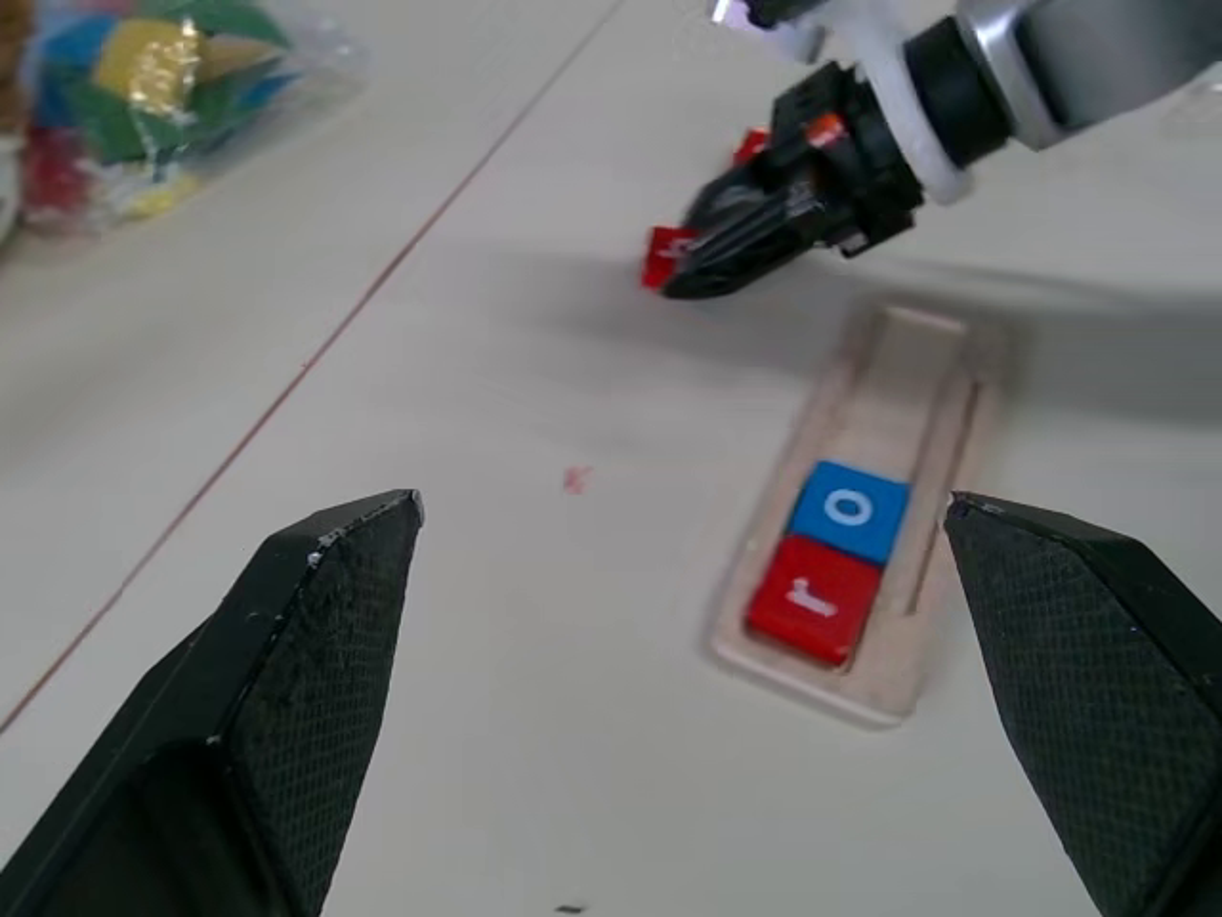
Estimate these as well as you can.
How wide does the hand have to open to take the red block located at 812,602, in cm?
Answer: The red block located at 812,602: about 3.0 centimetres.
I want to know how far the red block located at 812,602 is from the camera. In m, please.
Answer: Around 0.213 metres.
